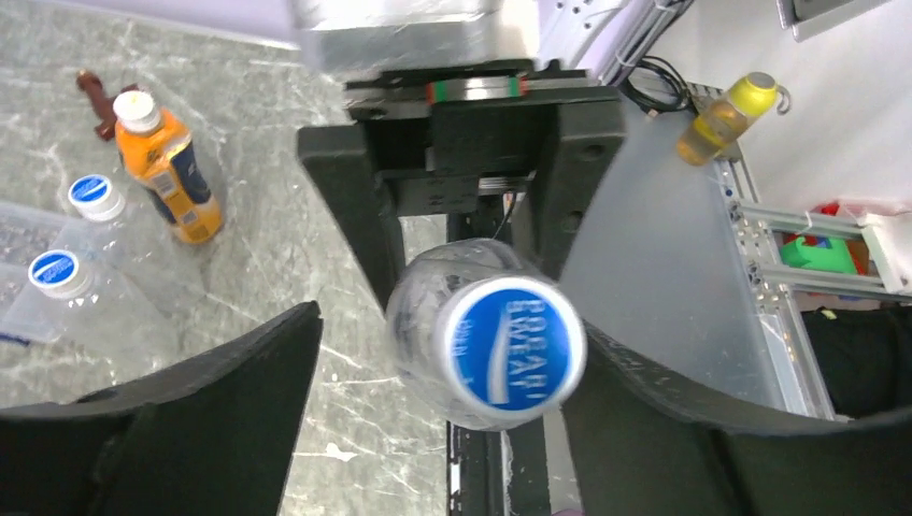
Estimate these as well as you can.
**gripper aperture needed for the blue-and-white cap at (508, 332)?
1. 1.2 in
2. 3.5 in
3. 0.7 in
4. 2.0 in**
1

**The orange bottle at (153, 137) and the blue-and-white cap at (508, 332): distance?
1. 17.5 in
2. 25.0 in**
1

**Could you tell me the width of the white cap at (138, 112)?
1. 1.3 in
2. 0.3 in
3. 0.6 in**
1

